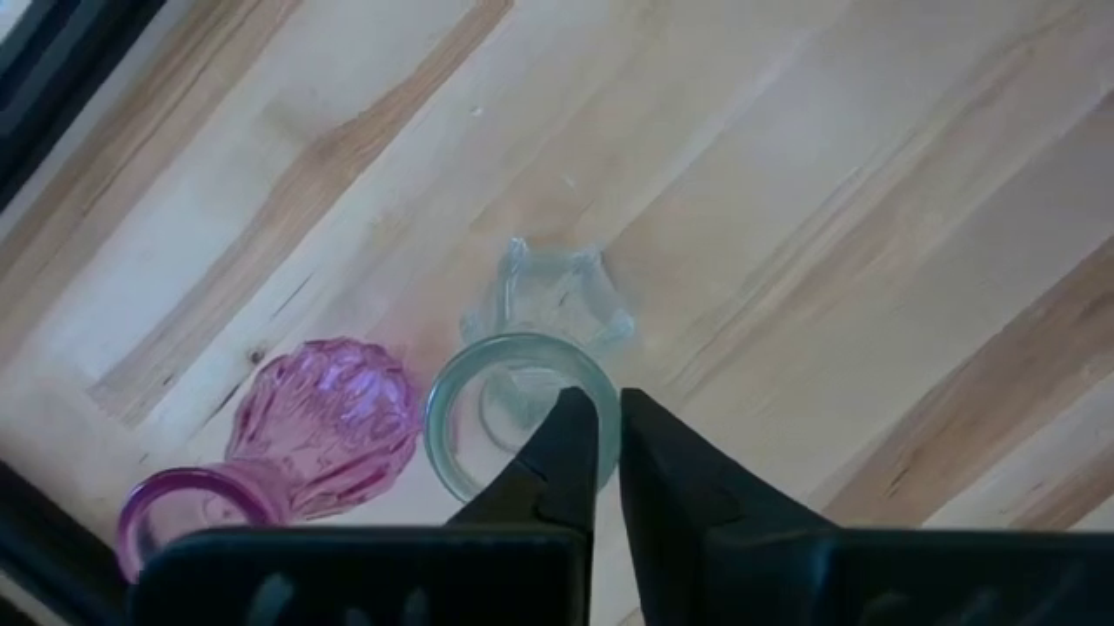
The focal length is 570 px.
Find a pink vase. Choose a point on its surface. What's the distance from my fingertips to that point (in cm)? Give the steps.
Where the fingertips would meet: pixel (612, 416), depth ≈ 11.0 cm
Pink vase: pixel (326, 428), depth ≈ 17.3 cm
Forward = object depth - fingertip depth = 17.3 - 11.0 = 6.3 cm
Right of the fingertips ≈ -8.2 cm
Down from the fingertips ≈ 1.5 cm
Total distance = sqrt(forward^2 + right^2 + down^2) = sqrt(6.3^2 + (-8.2)^2 + 1.5^2) = 10.4 cm
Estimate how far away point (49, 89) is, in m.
0.206
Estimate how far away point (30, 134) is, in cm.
21.2
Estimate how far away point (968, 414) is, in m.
0.228
